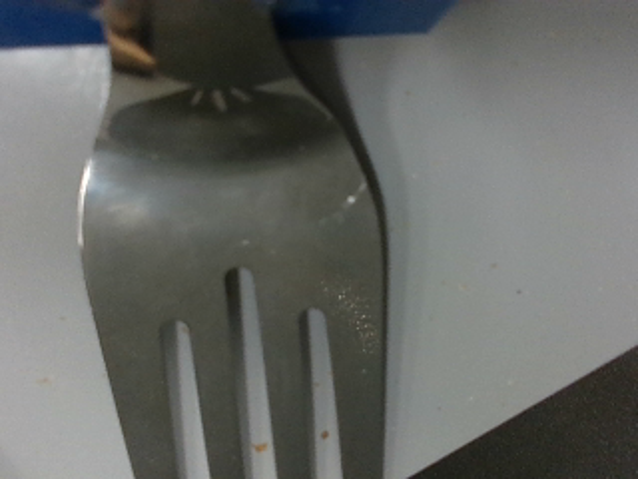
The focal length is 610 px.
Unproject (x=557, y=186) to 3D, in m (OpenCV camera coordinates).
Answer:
(0.035, -0.008, 0.094)

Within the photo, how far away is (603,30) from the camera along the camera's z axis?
0.282 ft

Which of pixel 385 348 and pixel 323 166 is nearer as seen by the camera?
pixel 323 166

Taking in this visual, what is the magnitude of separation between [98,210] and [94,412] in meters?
0.04

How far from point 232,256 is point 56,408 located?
4.4 centimetres

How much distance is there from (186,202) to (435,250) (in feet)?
0.13

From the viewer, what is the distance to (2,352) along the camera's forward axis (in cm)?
9.6

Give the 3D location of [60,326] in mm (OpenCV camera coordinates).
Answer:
(-41, 14, 95)

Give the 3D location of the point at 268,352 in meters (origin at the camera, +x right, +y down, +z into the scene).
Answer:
(-0.009, 0.017, 0.091)

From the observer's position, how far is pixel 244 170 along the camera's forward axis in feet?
0.26

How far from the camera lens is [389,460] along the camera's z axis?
0.372ft

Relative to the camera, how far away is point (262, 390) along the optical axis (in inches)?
3.72

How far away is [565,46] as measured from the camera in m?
0.09

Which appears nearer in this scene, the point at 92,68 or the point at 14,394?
the point at 92,68

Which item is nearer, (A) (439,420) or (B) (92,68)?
(B) (92,68)

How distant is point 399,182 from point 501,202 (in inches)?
0.65

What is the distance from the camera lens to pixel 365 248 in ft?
0.29

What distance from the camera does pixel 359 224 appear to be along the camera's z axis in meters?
0.08

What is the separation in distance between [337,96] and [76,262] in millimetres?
44

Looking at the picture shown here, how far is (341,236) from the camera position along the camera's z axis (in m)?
0.08

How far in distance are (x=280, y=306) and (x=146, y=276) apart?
0.74 inches
